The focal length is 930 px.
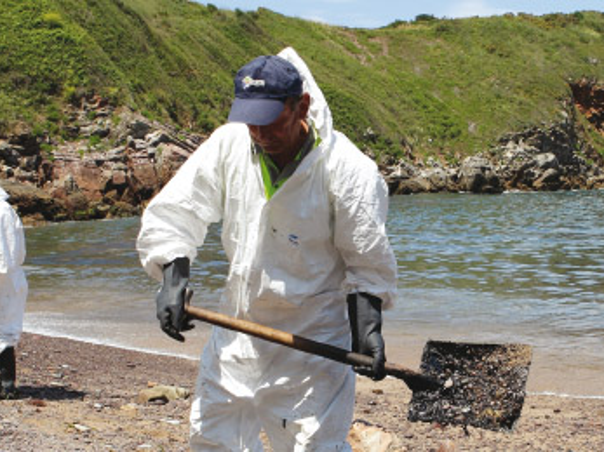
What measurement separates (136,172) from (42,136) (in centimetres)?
544

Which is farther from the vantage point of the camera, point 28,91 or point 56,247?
point 28,91

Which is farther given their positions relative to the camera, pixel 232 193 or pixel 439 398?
pixel 439 398

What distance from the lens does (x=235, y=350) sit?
10.6ft

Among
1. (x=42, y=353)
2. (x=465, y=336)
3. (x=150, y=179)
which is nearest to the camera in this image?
(x=42, y=353)

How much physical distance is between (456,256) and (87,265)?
28.6ft

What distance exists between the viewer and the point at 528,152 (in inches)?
2984

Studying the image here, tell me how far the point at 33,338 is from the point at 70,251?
13260 mm

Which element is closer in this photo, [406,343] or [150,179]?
[406,343]

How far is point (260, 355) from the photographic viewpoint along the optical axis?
10.5 ft

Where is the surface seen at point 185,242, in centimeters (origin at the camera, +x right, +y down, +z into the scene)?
(-41, 6, 326)

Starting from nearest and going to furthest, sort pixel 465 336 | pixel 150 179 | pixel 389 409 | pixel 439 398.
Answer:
1. pixel 439 398
2. pixel 389 409
3. pixel 465 336
4. pixel 150 179

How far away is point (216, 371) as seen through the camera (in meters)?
3.28

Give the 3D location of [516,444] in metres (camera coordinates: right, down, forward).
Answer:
(1.48, 1.51, 6.38)

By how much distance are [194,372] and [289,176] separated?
6.26m

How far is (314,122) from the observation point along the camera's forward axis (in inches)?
127

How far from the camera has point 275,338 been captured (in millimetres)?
3074

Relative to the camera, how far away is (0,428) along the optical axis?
226 inches

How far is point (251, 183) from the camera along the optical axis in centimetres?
316

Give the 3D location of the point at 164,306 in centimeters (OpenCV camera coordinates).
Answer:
(-46, 27, 315)

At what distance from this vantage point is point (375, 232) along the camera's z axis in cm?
309

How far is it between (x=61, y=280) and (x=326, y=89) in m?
57.0

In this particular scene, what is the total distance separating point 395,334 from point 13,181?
91.9 ft
